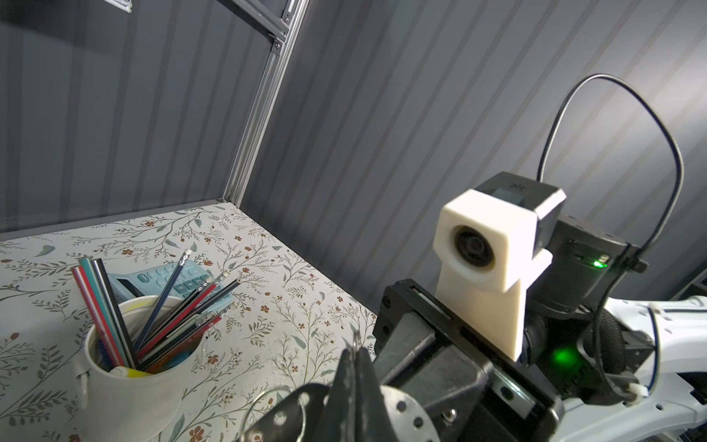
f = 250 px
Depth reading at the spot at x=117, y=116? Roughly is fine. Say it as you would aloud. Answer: Forty-three centimetres
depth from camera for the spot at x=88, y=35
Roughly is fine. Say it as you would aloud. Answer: Thirty-five centimetres
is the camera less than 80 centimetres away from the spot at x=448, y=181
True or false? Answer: True
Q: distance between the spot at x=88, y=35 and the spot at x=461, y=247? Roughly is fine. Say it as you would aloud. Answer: Fifty-five centimetres
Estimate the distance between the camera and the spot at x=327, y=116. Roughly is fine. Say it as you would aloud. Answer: Sixty-five centimetres
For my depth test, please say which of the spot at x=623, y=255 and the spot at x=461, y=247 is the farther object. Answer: The spot at x=623, y=255
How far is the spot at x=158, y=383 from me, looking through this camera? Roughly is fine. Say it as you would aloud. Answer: Twenty-three centimetres
